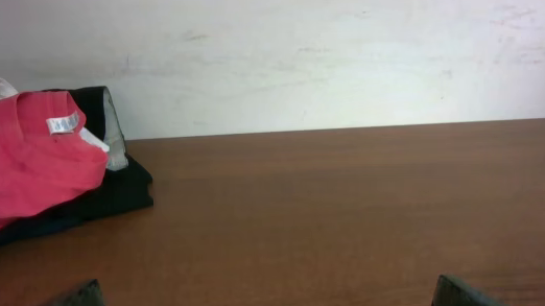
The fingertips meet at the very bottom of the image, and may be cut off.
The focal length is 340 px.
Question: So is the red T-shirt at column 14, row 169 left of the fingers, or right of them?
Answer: left

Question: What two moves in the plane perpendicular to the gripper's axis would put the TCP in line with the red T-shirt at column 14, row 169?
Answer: 26 centimeters to the left, 7 centimeters down

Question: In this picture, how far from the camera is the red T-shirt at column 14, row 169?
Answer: 34 centimeters

